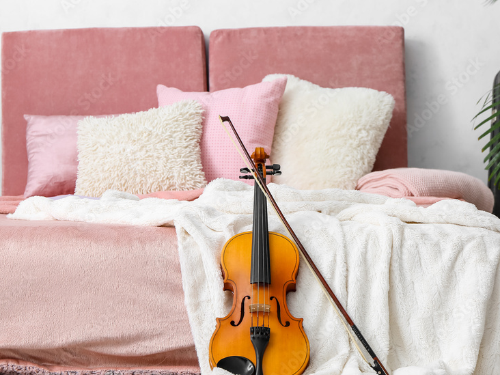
Please estimate the real-world length of the violin string at (263, 252), taking its longest visible dimension. Answer in a sentence.
Based on the photo, the length of the violin string at (263, 252) is estimated at 0.37 metres.
From this vantage point, how far off is the violin bow? Answer in a sentence.
The violin bow lies at roughly 2.03 metres from the camera.
Camera-wise, the violin string at (263, 252) or the white shaggy pillow at (141, 151), which is closer? Answer in a sentence.
Of the violin string at (263, 252) and the white shaggy pillow at (141, 151), the one in front from the camera's view is the violin string.
Report the depth value at the pink pillow at (243, 117). Answer in a sentence.
The estimated depth of the pink pillow at (243, 117) from the camera is 3.06 metres.
Which would the camera see as farther away: the pink folded blanket at (427, 186) or the white fluffy throw blanket at (386, 286)? Answer in a sentence.
Checking the pink folded blanket at (427, 186) against the white fluffy throw blanket at (386, 286), the farther from the camera turns out to be the pink folded blanket.
